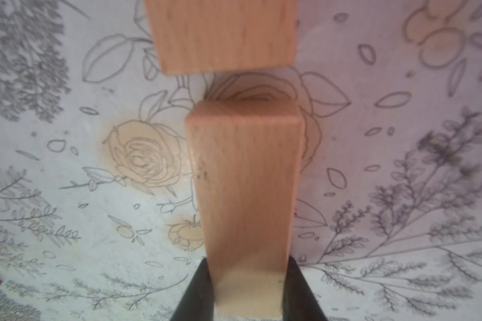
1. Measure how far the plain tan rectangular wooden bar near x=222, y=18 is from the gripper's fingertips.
About 93 millimetres straight-line.
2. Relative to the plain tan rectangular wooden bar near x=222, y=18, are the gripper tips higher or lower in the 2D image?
The gripper tips are lower in the 2D image.
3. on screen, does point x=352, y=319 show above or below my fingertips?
In the 2D image, point x=352, y=319 is below the fingertips.
